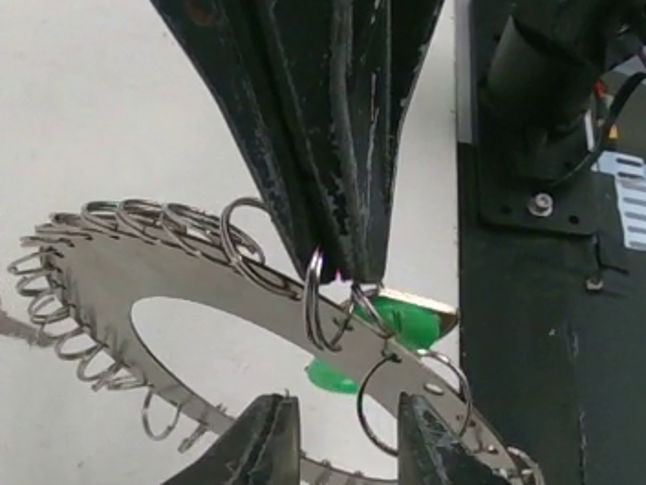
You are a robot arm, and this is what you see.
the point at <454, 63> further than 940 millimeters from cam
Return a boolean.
False

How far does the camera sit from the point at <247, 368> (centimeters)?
37.3 centimeters, roughly.

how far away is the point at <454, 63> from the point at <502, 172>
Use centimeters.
About 9.1 centimeters apart.

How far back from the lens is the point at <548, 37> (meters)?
0.406 meters from the camera.

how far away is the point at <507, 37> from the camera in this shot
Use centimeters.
Approximately 45.2 centimeters.

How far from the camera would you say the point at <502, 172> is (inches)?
18.1 inches from the camera.

